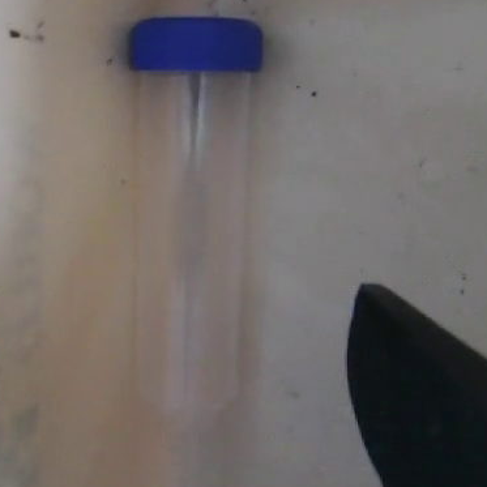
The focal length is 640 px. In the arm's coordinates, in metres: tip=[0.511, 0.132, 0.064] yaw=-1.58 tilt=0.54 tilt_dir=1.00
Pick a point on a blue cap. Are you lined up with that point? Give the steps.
Blue cap: pixel (227, 38)
Spot straight below the gripper: (263, 267)
Offset right in the image ≈ -0.004 m
Offset up in the image ≈ 0.059 m
Image right, in the arm's axes = (cos(yaw), sin(yaw)) = (cos(-1.58), sin(-1.58)) = (-0.009, -1.000)
Image up, in the arm's axes = (-sin(yaw), cos(yaw)) = (1.000, -0.009)
Move = offset right × image right + offset up × image up = -0.004 × (-0.009, -1.000) + 0.059 × (1.000, -0.009) = (0.059, 0.003) m
Goal = tip + move = (0.511, 0.132) + (0.059, 0.003) = (0.570, 0.135) m
Distance to move = √(0.059² + 0.003²) = 0.059 m
Lined up (within 0.02 m)? 0.059 ≥ 0.02, so no
